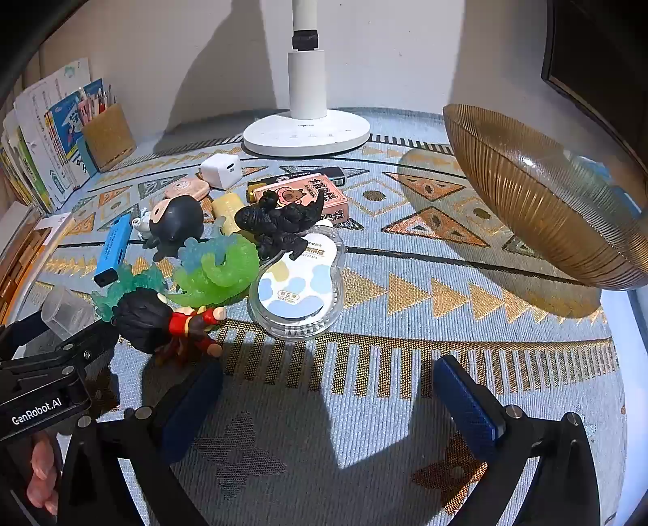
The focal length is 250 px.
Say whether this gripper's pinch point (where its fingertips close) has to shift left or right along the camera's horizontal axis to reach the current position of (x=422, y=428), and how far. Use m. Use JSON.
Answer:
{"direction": "right", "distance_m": 0.042}

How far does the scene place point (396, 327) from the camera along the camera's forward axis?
4.90 inches

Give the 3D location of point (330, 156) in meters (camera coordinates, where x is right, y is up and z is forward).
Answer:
(0.004, 0.135, 0.234)

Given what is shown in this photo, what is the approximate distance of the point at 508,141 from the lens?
211 mm

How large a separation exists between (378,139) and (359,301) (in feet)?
0.774

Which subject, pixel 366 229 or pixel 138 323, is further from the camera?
pixel 366 229

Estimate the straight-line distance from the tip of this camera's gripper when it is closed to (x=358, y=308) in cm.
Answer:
2.9

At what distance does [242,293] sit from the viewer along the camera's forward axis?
0.136 metres

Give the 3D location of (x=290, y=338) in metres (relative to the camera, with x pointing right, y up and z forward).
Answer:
(-0.018, -0.026, 0.121)

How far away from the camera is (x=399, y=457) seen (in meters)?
0.086

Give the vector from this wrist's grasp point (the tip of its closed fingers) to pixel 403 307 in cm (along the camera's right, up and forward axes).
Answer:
(4.0, 2.5, 0.2)

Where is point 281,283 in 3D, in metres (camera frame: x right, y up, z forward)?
(-0.022, 0.002, 0.122)

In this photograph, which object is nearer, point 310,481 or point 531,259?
point 310,481

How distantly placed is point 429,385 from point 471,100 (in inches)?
16.15

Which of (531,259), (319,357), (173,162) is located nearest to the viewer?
(319,357)

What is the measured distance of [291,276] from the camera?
0.124 metres

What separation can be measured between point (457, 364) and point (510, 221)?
0.377ft

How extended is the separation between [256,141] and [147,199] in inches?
5.44

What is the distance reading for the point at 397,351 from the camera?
0.116m

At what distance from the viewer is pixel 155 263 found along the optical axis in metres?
0.153

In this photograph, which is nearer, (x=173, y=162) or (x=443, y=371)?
(x=443, y=371)

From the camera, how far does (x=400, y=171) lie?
0.219 metres

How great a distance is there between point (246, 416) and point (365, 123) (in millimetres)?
322

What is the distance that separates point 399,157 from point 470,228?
0.121m

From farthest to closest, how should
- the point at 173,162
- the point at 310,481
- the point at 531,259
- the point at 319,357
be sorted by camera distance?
the point at 173,162 > the point at 531,259 > the point at 319,357 > the point at 310,481

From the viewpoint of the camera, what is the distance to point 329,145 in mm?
222

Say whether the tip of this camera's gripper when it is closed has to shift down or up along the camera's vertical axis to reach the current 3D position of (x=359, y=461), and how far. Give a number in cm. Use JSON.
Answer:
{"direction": "down", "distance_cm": 3.8}
